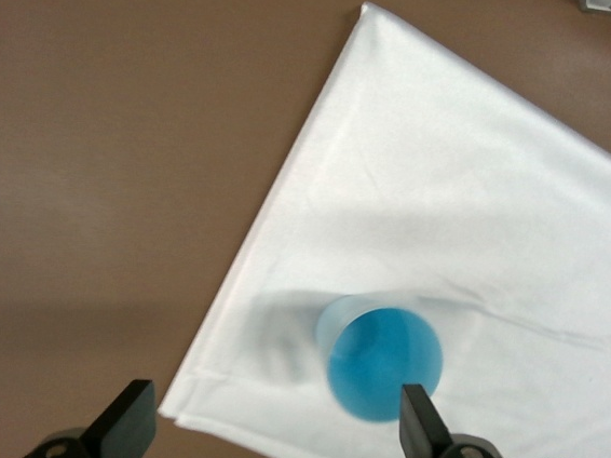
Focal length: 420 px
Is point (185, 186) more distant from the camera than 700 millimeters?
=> no
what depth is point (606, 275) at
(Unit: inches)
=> 14.8 inches
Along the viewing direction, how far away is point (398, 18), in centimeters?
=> 33.7 centimeters
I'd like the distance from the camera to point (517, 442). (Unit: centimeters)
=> 36.7 centimeters
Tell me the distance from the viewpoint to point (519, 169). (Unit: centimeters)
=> 35.9 centimeters
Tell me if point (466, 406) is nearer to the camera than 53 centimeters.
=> yes
